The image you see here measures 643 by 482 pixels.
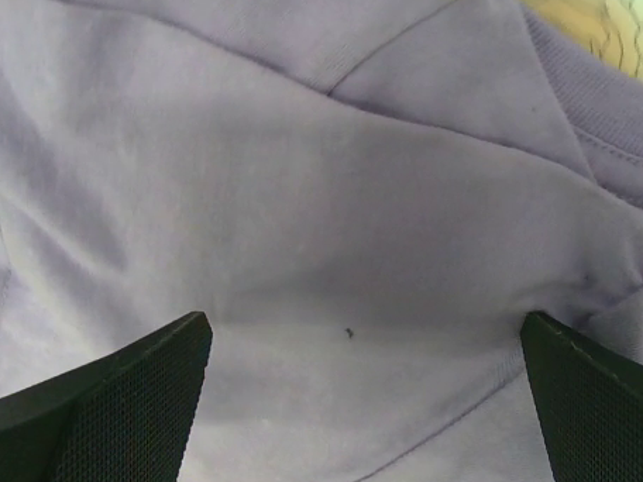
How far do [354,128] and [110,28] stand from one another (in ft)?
0.21

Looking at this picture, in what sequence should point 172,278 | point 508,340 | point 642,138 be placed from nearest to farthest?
point 642,138 → point 508,340 → point 172,278

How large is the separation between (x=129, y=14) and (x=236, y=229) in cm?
5.8

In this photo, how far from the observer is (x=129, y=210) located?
15.8 cm

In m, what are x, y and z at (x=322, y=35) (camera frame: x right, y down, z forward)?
(0.000, -0.047, 0.128)

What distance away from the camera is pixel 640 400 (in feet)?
0.27

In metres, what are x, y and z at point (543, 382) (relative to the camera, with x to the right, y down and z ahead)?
(0.053, 0.034, 0.127)

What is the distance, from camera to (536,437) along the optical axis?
14.4 centimetres

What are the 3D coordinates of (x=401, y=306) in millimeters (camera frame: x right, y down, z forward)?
(21, 17, 146)

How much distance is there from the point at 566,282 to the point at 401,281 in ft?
0.14

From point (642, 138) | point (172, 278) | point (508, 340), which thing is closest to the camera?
point (642, 138)

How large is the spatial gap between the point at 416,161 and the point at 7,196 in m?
0.12

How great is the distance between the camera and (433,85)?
125 millimetres

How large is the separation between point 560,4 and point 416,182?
0.05 m

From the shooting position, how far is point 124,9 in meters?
0.14

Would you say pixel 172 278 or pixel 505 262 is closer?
pixel 505 262

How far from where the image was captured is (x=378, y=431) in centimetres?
16.0

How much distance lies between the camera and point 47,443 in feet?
0.26

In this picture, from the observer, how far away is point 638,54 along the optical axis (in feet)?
0.37

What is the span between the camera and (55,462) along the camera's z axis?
0.08m

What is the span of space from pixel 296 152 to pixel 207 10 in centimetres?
3.9

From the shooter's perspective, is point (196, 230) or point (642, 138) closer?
point (642, 138)

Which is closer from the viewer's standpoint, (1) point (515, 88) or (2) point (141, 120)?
(1) point (515, 88)
